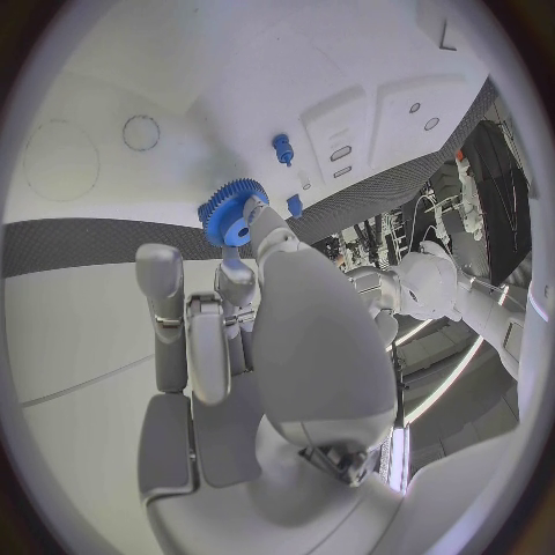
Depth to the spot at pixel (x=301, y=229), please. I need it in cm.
40.5
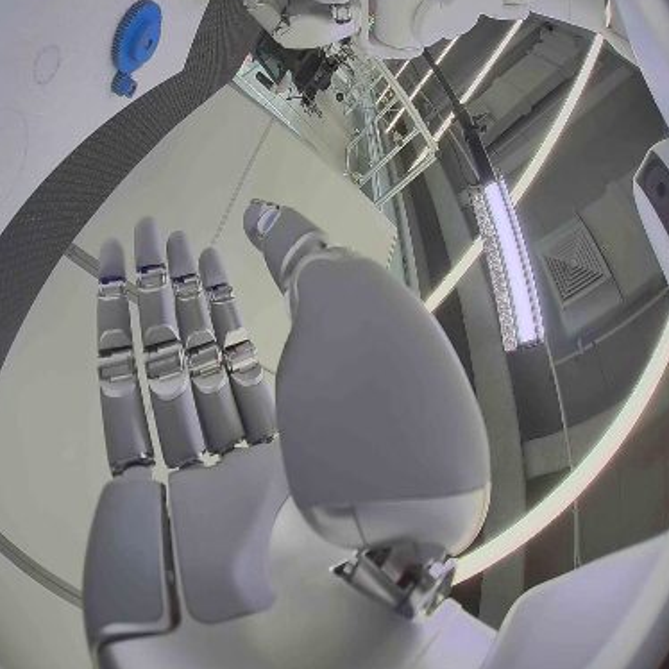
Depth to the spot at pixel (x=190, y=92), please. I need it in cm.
32.0
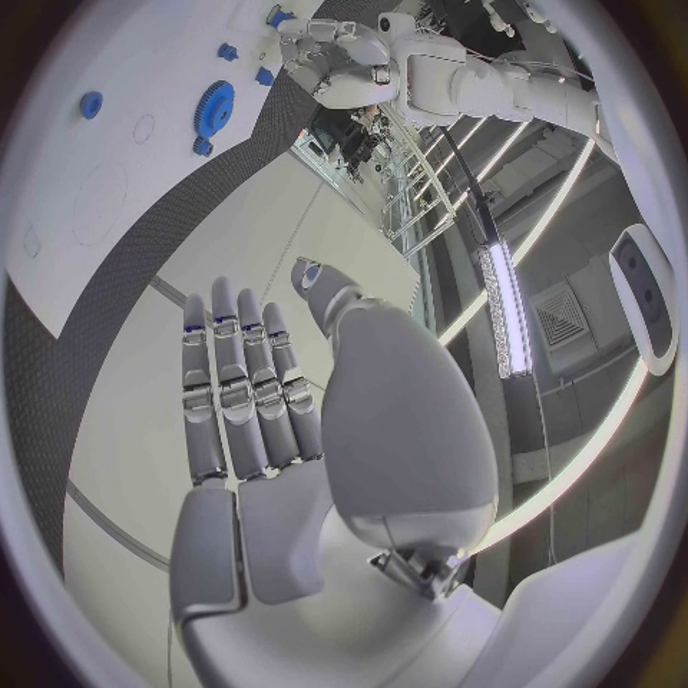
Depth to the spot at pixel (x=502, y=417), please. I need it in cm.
163.2
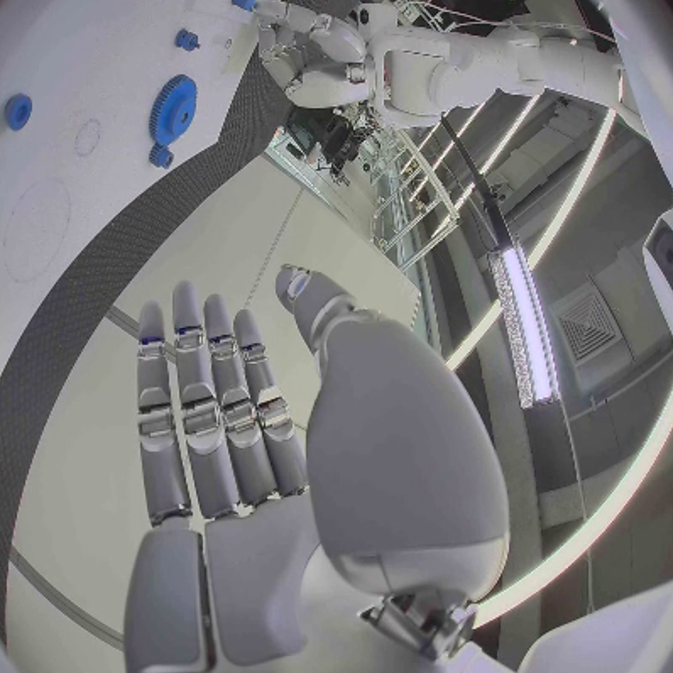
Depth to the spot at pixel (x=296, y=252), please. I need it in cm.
139.3
